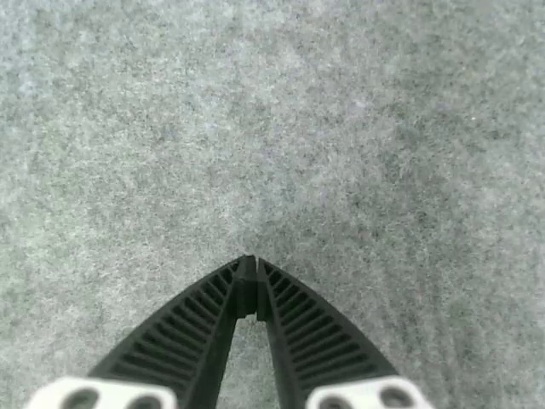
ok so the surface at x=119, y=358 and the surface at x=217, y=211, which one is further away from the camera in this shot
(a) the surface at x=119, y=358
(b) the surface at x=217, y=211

(b) the surface at x=217, y=211

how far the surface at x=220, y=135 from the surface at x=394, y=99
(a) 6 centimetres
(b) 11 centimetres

(a) 6 centimetres

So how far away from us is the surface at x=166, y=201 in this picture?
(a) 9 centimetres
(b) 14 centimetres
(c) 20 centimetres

(b) 14 centimetres

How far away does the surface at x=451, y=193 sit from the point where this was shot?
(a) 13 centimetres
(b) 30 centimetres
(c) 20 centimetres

(a) 13 centimetres

